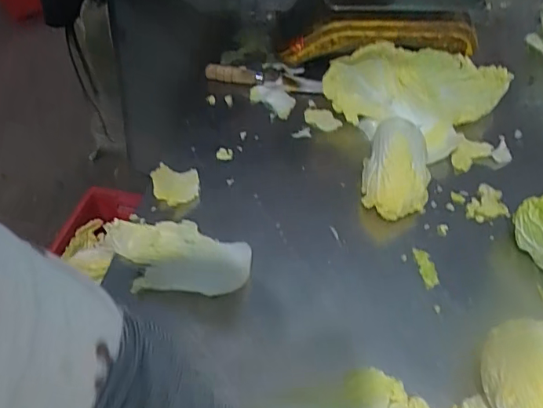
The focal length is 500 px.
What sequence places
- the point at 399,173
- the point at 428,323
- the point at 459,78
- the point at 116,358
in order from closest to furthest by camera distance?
the point at 116,358
the point at 428,323
the point at 399,173
the point at 459,78

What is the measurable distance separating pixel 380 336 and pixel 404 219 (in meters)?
0.16

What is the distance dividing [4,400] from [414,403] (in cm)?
41.8

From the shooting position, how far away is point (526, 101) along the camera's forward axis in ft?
2.74

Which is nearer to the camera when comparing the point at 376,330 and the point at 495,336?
the point at 495,336

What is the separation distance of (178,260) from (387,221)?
0.897ft

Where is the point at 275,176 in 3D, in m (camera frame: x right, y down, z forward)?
(0.006, -0.039, 0.708)

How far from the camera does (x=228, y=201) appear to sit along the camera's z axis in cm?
68.5

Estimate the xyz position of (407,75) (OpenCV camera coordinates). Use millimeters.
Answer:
(207, -195, 762)

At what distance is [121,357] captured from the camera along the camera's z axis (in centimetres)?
23.2

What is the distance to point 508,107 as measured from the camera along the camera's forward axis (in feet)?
2.72

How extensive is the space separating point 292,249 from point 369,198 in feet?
0.40

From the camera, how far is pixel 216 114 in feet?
2.62

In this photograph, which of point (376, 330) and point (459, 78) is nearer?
point (376, 330)

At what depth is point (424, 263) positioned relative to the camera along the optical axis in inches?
24.68

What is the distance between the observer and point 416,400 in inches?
19.57

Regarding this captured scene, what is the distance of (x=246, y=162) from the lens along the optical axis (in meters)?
0.73

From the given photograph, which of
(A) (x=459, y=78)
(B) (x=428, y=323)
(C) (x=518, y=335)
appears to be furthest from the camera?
(A) (x=459, y=78)

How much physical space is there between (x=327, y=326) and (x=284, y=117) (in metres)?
0.36

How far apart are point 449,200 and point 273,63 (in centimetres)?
36.5

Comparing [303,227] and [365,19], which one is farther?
[365,19]

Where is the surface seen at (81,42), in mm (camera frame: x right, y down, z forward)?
(-337, -286, 885)

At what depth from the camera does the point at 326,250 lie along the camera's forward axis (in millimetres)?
637
